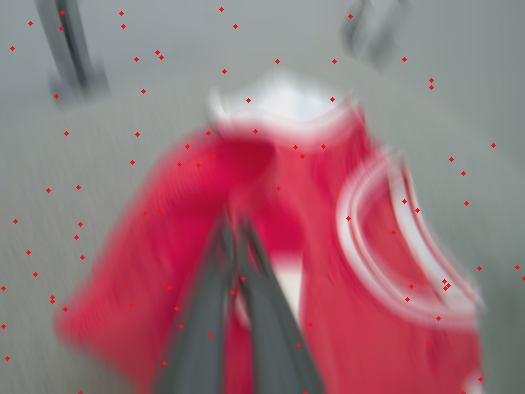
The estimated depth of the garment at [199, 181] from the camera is 14.7 centimetres.
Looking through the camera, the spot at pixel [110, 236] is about 18.9 centimetres away.
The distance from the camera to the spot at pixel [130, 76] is 59.2 centimetres.
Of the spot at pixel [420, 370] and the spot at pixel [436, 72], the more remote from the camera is the spot at pixel [436, 72].
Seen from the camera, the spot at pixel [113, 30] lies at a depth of 50.2 centimetres.
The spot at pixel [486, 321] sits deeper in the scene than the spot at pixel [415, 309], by 3.4 centimetres.
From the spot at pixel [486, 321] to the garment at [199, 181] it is 28.6 centimetres.
